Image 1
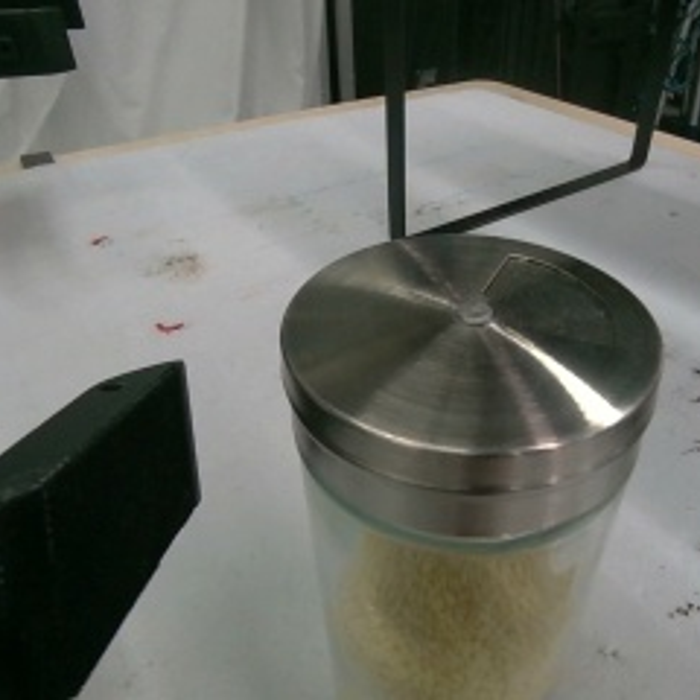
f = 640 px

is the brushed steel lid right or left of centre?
right
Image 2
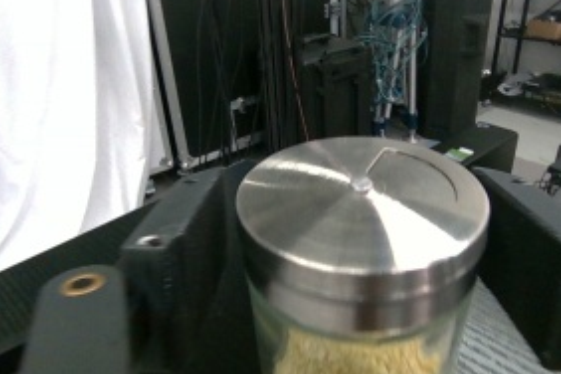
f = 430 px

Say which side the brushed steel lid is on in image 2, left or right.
right
